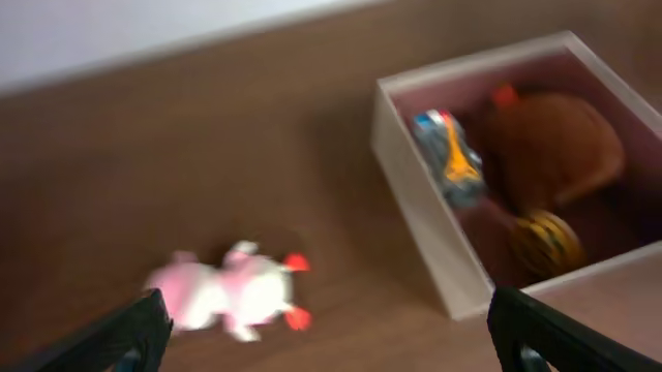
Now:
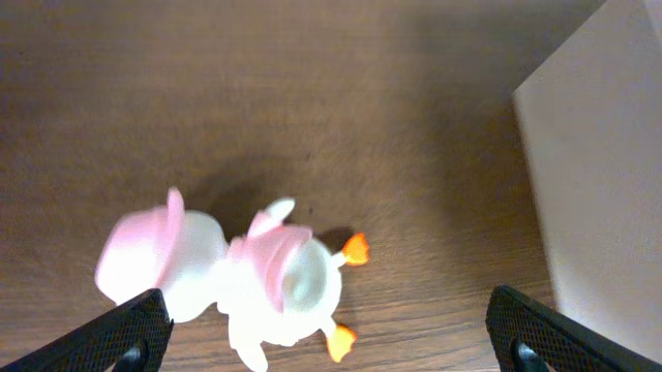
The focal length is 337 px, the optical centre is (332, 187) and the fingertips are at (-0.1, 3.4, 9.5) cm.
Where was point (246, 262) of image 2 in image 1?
[229, 280]
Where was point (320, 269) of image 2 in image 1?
[276, 276]
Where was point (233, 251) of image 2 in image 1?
[220, 275]
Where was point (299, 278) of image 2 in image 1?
[261, 279]
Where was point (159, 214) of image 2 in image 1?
[171, 265]
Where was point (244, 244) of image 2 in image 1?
[226, 272]
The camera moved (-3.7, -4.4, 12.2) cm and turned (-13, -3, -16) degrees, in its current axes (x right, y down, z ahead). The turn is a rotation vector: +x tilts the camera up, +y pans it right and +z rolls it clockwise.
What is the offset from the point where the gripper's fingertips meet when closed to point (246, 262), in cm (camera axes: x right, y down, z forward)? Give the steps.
Same point in image 1: (229, 280)
Lens distortion: small
With the camera's turn undone = (229, 280) rotated by (13, 3, 16) degrees = (240, 174)
Disparity in y = 174 − 262 = -88 px
Pixels from centre = 174 − 187 = -13 px
Depth = (focal length × move down − pixels from centre × move ahead) / disparity = (337 × (-4.4) − (-13) × 12.2) / (-88) = (-1482.8 − (-158.6)) / (-88) = -1324.2 / (-88) = 15.0 cm
Right of the camera = (x − centre x) × depth / focal length = (246 − 332) × 15.0 / 337 = -3.8 cm
Down from the camera = (y − centre y) × depth / focal length = (262 − 187) × 15.0 / 337 = 3.3 cm
From the fingertips = (right, down, depth) − fingertips = (-3.8, 3.3, 15.0) − (-0.1, 3.4, 9.5) = (-3.7, -0.1, 5.5) cm
If I closed now, would that point be between the fingertips? no
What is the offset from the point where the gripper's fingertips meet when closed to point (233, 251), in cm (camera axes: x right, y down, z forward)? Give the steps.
Same point in image 1: (220, 275)
Lens distortion: small
With the camera's turn undone = (220, 275) rotated by (13, 3, 16) degrees = (233, 167)
Disparity in y = 167 − 251 = -84 px
Pixels from centre = 167 − 187 = -20 px
Depth = (focal length × move down − pixels from centre × move ahead) / disparity = (337 × (-4.4) − (-20) × 12.2) / (-84) = (-1482.8 − (-244)) / (-84) = -1238.8 / (-84) = 14.7 cm
Right of the camera = (x − centre x) × depth / focal length = (233 − 332) × 14.7 / 337 = -4.3 cm
Down from the camera = (y − centre y) × depth / focal length = (251 − 187) × 14.7 / 337 = 2.8 cm
From the fingertips = (right, down, depth) − fingertips = (-4.3, 2.8, 14.7) − (-0.1, 3.4, 9.5) = (-4.2, -0.6, 5.2) cm
If I closed now, would that point be between the fingertips? no
